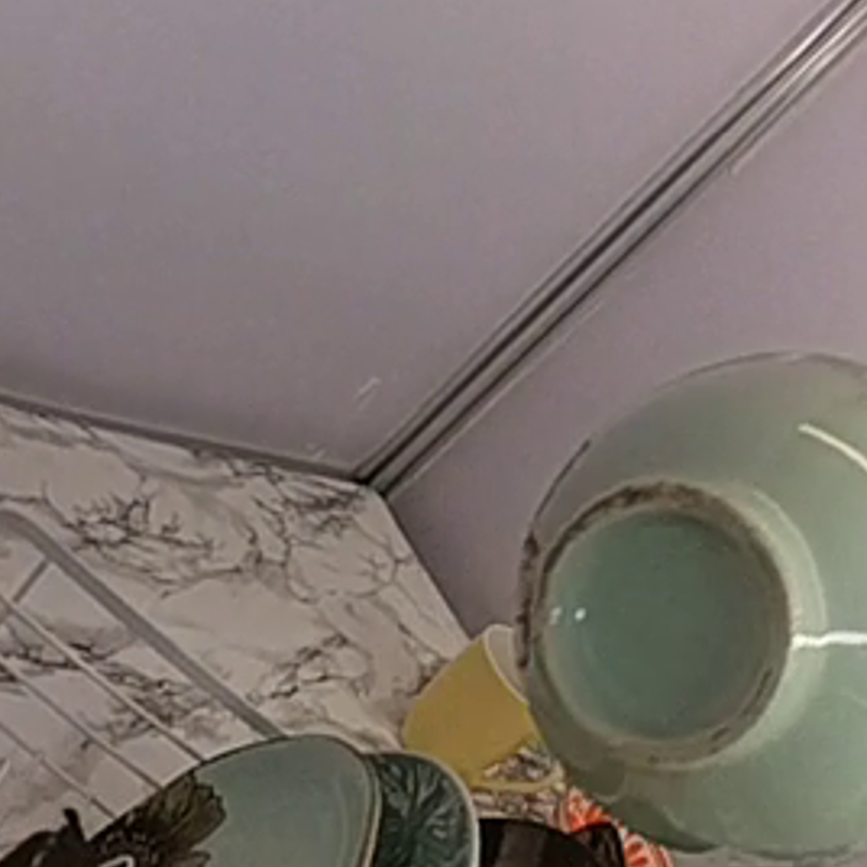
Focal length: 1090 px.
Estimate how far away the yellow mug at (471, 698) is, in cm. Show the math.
Physical span ≈ 7.5 cm
Edges: (441, 670), (521, 745)
Span in pixels = √((521 − 441)² + (745 − 670)²) = 110 px
Depth = focal length × physical span / span in pixels = 1090 × 7.5 / 110 = 74.3 cm
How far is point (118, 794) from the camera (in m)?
0.498
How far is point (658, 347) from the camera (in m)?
0.965
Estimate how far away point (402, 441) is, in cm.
104.0
